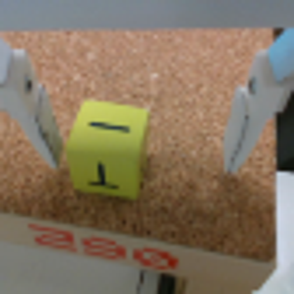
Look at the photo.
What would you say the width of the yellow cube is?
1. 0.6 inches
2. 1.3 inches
2
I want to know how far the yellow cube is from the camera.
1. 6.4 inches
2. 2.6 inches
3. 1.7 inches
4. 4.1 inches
1
